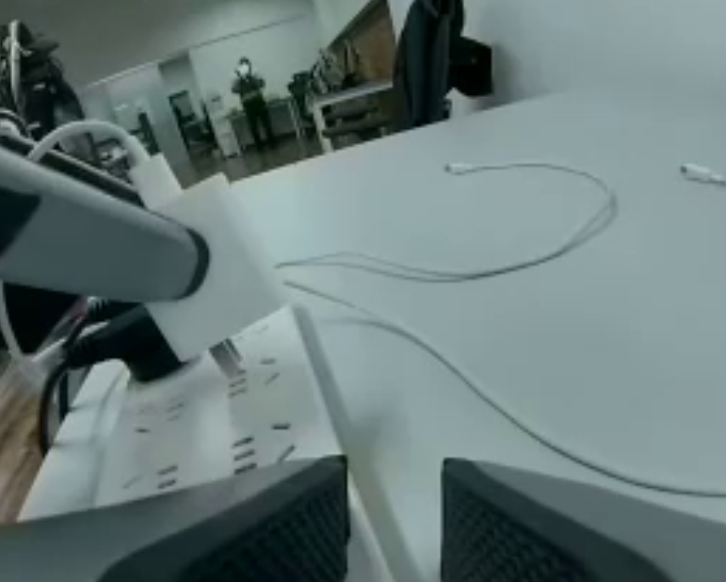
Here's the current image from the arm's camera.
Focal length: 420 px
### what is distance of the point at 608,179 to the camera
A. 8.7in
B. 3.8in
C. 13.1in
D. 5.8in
C

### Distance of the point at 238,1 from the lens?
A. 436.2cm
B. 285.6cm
A

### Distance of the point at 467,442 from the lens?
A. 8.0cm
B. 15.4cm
B

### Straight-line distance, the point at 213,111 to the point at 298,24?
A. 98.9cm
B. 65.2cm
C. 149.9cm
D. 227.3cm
C

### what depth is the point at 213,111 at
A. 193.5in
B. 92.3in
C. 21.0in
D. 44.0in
A

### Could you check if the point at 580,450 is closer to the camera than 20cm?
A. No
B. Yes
B

